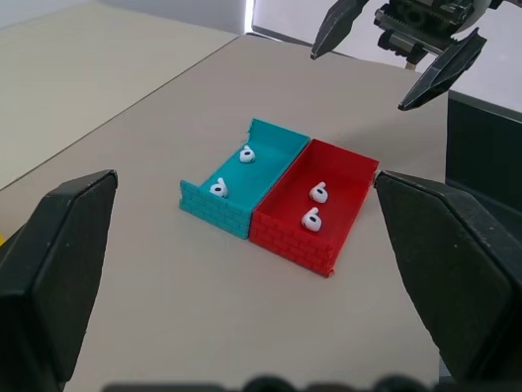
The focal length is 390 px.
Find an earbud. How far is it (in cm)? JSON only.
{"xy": [218, 188], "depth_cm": 36.3}
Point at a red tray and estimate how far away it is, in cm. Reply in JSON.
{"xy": [348, 172], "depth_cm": 39.3}
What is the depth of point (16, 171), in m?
0.391
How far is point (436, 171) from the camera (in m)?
0.406
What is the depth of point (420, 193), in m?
0.084
